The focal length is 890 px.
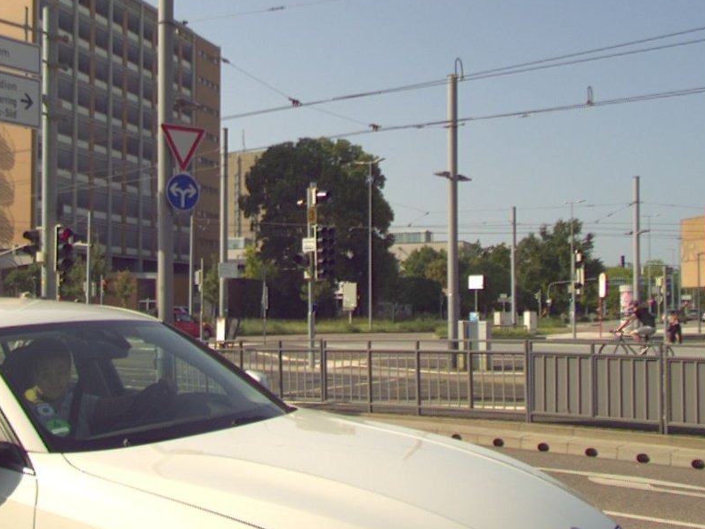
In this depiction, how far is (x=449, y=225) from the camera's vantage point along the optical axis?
75.8ft

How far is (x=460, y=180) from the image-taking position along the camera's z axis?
77.1 feet

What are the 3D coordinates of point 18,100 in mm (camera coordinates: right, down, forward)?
(-5923, -2830, 15013)

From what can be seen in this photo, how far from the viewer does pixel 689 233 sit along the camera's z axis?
6628 centimetres

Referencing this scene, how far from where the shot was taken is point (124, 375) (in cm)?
421

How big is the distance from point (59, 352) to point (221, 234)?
1064 inches

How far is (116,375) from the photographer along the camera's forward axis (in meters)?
4.23

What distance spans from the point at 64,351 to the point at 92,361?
0.50ft

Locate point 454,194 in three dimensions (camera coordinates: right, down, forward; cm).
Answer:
(243, -171, 2315)

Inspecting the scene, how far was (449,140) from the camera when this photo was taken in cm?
2325

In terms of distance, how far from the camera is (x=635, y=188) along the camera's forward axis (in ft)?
138

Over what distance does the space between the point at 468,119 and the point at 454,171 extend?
415 cm

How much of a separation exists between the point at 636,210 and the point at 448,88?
21.1 meters

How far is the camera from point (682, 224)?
6687 cm

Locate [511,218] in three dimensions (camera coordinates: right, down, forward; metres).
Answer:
(8.62, -2.50, 52.83)

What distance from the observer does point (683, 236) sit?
66.7 metres

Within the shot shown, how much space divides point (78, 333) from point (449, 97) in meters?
19.8

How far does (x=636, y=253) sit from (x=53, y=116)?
103ft
